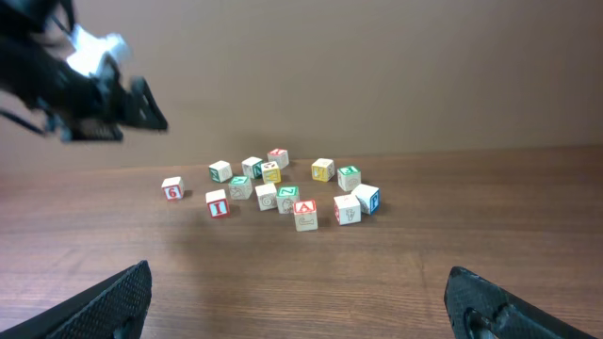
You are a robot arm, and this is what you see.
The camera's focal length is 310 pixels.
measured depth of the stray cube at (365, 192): 43.9 cm
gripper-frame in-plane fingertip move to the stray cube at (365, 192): Right by 9.4 cm, down by 14.2 cm
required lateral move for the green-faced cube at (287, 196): Left
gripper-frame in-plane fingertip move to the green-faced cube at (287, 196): Left by 1.8 cm, down by 15.6 cm
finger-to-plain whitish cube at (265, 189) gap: 38.9 cm
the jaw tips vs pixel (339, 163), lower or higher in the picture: Lower
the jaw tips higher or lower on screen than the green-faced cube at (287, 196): Lower
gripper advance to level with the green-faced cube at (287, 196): 32.7 cm
